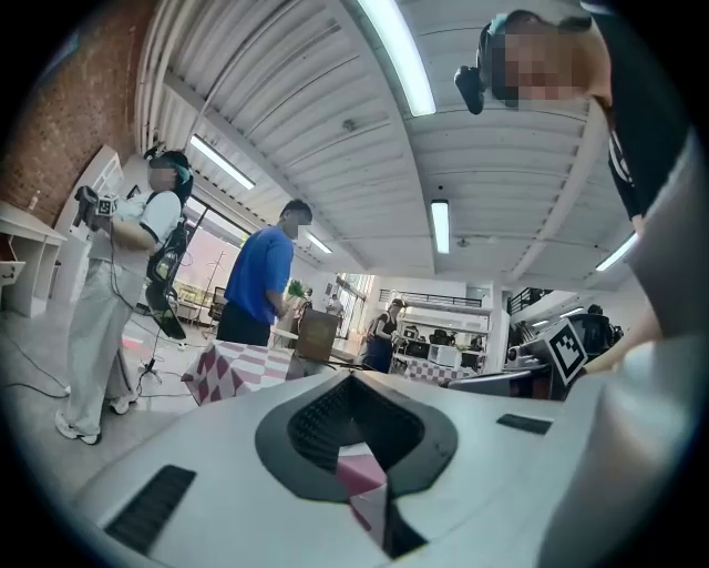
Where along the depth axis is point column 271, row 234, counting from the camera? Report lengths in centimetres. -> about 84.9cm
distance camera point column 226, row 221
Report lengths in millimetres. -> about 3460mm
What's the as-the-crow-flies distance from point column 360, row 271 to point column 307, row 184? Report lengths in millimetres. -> about 2752mm
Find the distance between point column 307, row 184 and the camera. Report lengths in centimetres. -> about 252.8cm
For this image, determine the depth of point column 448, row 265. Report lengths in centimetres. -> about 389.9cm
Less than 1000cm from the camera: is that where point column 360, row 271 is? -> yes
